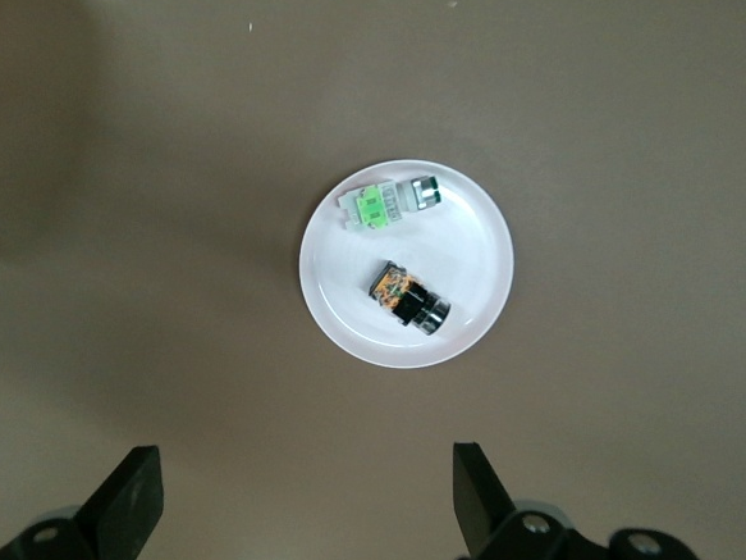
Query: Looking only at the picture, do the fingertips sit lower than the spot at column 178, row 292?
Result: Yes.
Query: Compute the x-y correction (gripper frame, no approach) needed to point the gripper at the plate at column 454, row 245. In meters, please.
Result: 0.115 m to the right, then 0.051 m up.
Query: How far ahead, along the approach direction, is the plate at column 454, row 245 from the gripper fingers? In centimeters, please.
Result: 28.0 cm.
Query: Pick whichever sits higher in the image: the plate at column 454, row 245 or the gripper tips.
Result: The plate at column 454, row 245.
